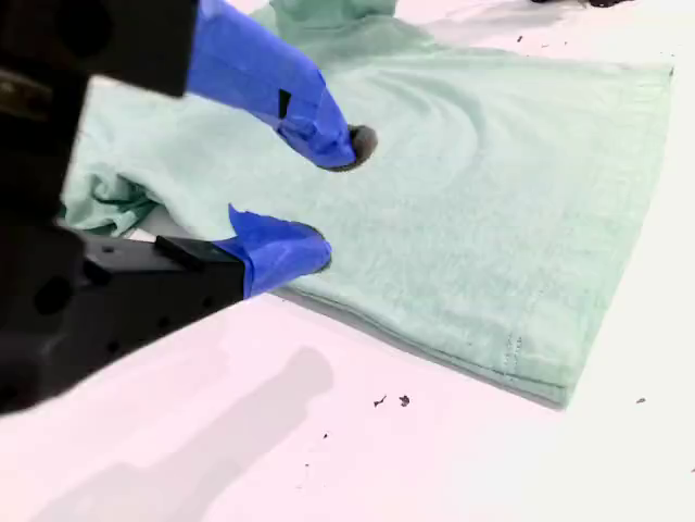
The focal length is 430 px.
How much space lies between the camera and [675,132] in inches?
9.86

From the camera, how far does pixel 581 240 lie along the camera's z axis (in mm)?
212

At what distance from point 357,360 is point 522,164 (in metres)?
0.153

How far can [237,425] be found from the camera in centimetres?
19.5

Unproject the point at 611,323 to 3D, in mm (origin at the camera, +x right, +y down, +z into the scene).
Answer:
(114, 25, 186)

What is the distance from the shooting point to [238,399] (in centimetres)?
20.3

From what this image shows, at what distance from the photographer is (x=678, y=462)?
0.150 meters

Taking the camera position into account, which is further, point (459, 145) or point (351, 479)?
point (459, 145)

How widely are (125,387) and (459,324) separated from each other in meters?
0.173

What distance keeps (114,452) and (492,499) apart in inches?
6.64

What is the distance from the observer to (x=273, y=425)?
0.191 meters

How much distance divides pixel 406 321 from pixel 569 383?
0.073m

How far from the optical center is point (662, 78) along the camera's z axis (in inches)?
11.06

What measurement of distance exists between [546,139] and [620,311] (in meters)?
0.124

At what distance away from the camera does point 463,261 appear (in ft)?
0.711

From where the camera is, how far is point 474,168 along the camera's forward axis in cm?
26.1

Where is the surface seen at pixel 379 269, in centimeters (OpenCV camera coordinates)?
(1.5, 0.1, 22.5)

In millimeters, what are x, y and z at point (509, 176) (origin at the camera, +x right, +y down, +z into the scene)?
(93, -53, 249)

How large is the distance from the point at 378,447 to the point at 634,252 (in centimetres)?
15.3
